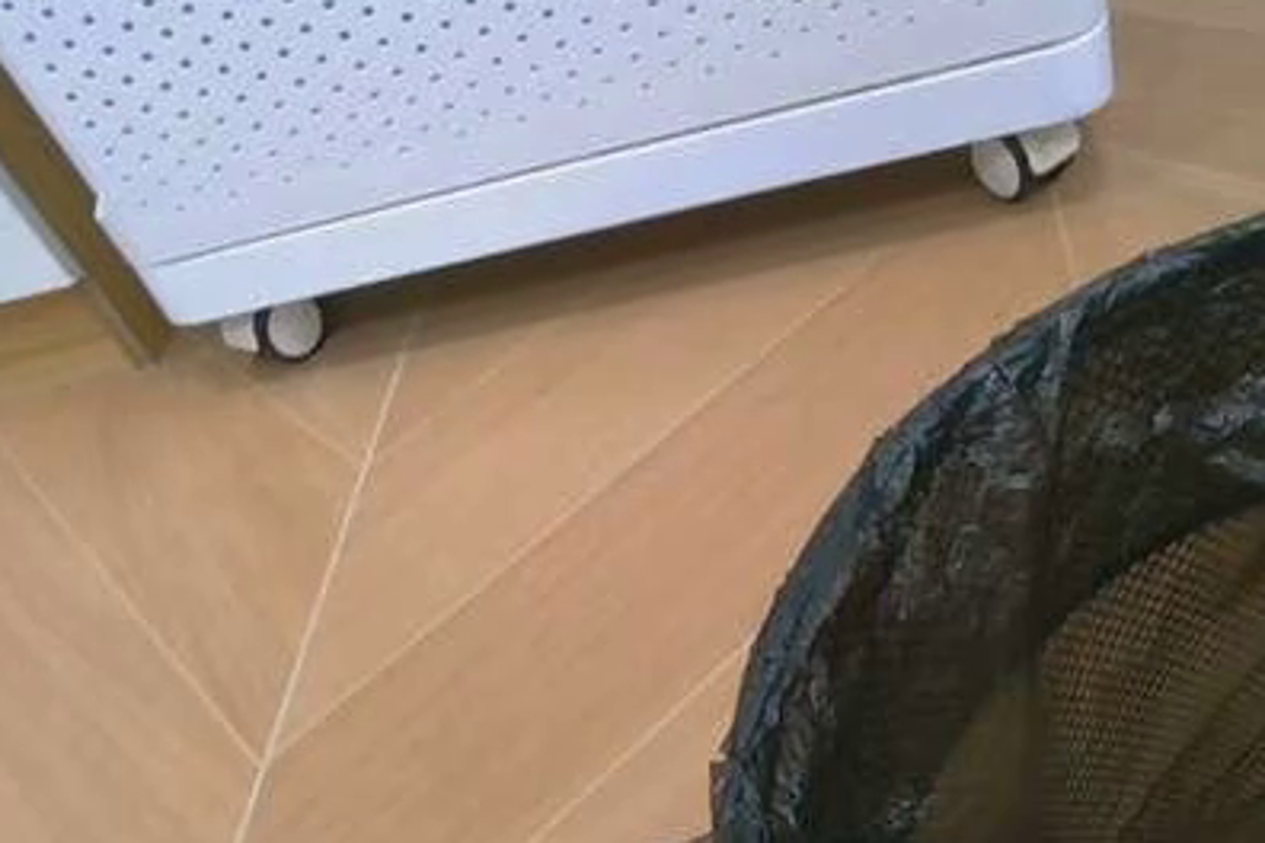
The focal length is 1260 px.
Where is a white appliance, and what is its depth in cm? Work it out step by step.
Position in the image: (333, 43)
Opposite edges: (4, 62), (1106, 62)
Size in the image = 1106 − 4 = 1102 px
Real size ≈ 55.2 cm
Depth = focal length × real size ÷ size in the image = 1260 × 55.2 ÷ 1102 = 63.1 cm
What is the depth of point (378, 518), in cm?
66.5
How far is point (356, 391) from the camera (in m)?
0.748
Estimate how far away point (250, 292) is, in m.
0.722
